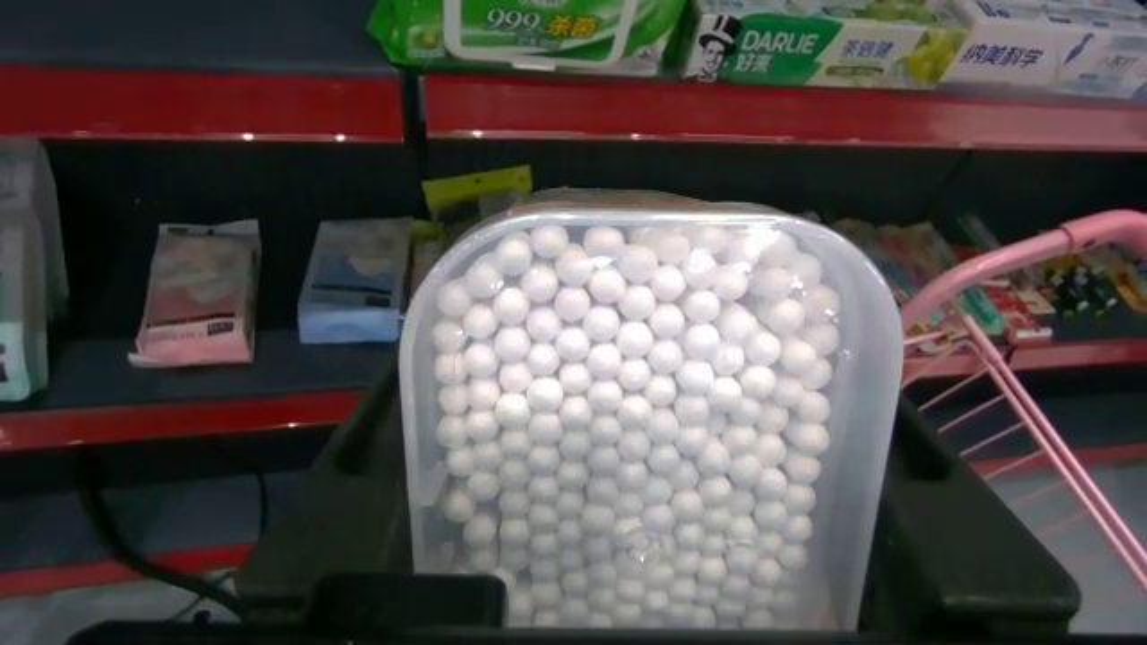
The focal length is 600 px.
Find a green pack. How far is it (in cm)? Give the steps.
Pixel: (599, 36)
Opposite edges: (377, 38), (669, 38)
Size in pixels = 669 − 377 = 292 px
Physical size ≈ 19.5 cm
Depth = focal length × physical size ÷ size in pixels = 600 × 19.5 ÷ 292 = 40.1 cm
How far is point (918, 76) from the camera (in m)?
0.467
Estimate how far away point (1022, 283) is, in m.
0.954
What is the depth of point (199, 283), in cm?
73.1
